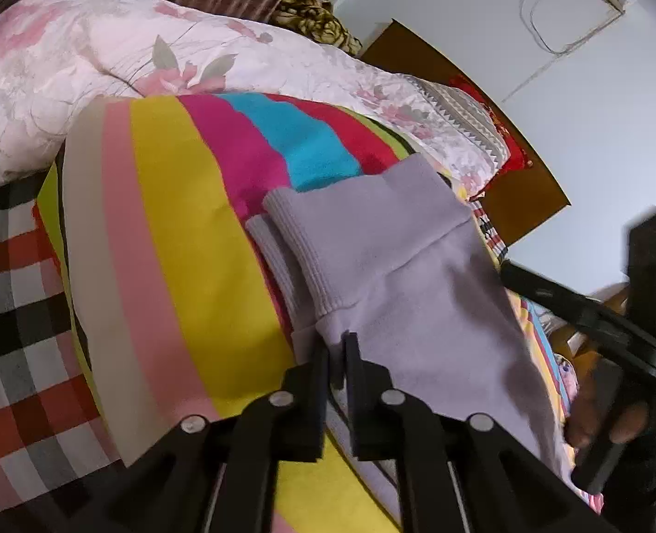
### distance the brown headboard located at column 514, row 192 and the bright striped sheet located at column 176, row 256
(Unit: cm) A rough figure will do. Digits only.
162

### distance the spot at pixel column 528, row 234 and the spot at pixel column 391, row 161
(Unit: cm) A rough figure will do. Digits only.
150

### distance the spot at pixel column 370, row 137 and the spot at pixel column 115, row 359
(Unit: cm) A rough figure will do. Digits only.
26

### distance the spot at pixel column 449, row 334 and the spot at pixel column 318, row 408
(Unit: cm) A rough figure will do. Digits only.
11

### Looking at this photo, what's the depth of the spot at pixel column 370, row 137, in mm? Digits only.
254

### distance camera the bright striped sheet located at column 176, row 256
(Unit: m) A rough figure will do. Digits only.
0.12

